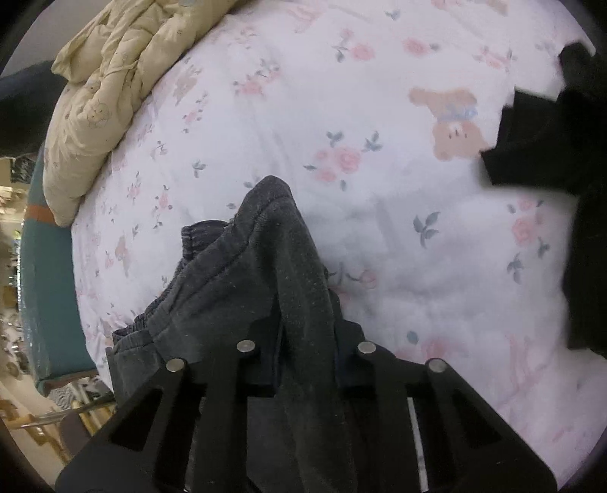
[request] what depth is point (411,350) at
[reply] 0.115 metres
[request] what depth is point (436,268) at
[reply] 0.112 metres
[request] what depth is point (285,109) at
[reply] 0.151 metres
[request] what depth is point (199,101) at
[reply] 0.193 metres
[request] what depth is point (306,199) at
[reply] 0.144 metres
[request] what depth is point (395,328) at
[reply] 0.120 metres
